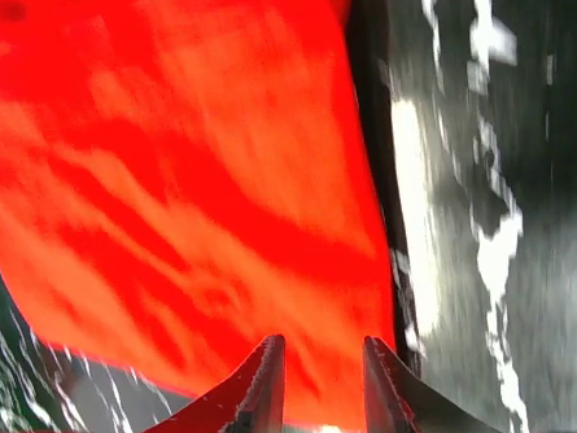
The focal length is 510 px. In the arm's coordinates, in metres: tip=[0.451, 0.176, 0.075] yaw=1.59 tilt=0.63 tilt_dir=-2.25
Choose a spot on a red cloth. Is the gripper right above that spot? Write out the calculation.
Red cloth: pixel (145, 123)
Going straight down, the gripper lands at: (402, 262)
Gap right in the picture ≈ -0.103 m
Gap up in the picture ≈ 0.048 m
Picture right, in the arm's axes = (cos(yaw), sin(yaw)) = (cos(1.59), sin(1.59)) = (-0.019, 1.000)
Picture up, in the arm's axes = (-sin(yaw), cos(yaw)) = (-1.000, -0.019)
Move = gap right × picture right + gap up × picture up = -0.103 × (-0.019, 1.000) + 0.048 × (-1.000, -0.019) = (-0.046, -0.104) m
New position = tip + move = (0.451, 0.176) + (-0.046, -0.104) = (0.405, 0.072) m
Distance to move = √((-0.046)² + (-0.104)²) = 0.114 m
Lined up (within 0.02 m)? 0.114 ≥ 0.02, so no
